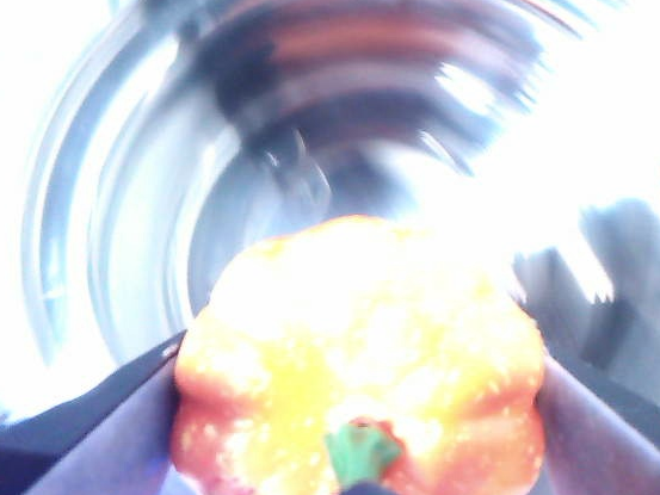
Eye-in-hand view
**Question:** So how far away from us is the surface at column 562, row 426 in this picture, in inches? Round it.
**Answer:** 4

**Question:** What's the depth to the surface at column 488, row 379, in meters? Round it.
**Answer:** 0.10

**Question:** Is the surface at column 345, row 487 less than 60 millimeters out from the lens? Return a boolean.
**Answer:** False

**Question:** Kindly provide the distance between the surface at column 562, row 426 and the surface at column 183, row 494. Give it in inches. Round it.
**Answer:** 5

